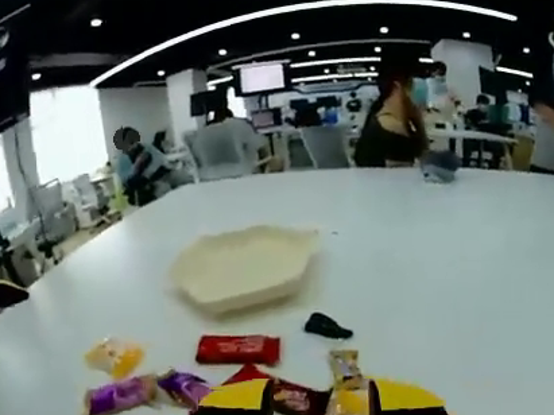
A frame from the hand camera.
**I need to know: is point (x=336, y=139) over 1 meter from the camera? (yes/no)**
yes

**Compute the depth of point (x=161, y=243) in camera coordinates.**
about 0.59 meters

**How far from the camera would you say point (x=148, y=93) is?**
about 5.54 meters

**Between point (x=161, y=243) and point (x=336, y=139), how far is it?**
about 1.14 meters

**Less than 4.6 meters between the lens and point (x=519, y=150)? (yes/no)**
yes

